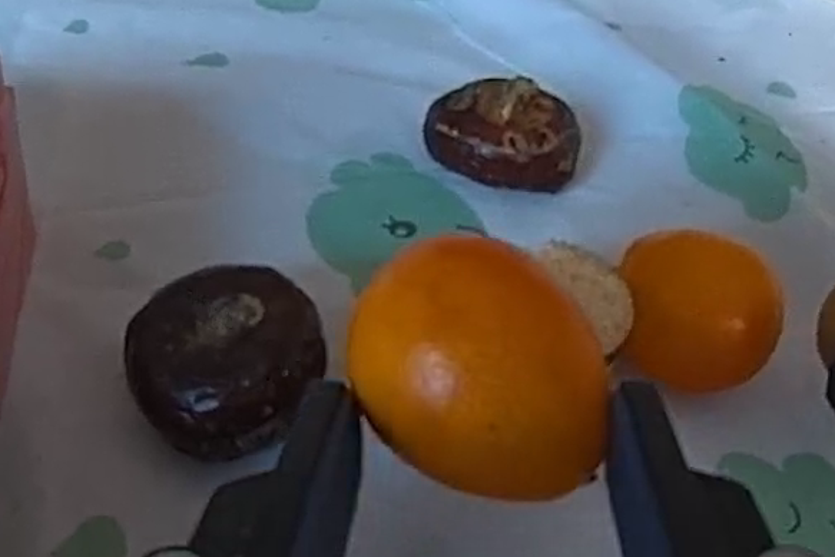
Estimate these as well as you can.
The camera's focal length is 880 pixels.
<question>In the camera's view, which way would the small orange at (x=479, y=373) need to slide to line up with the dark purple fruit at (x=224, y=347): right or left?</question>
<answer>Left.</answer>
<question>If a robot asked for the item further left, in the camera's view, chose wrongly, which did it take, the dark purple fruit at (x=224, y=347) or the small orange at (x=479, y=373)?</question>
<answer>The small orange.</answer>
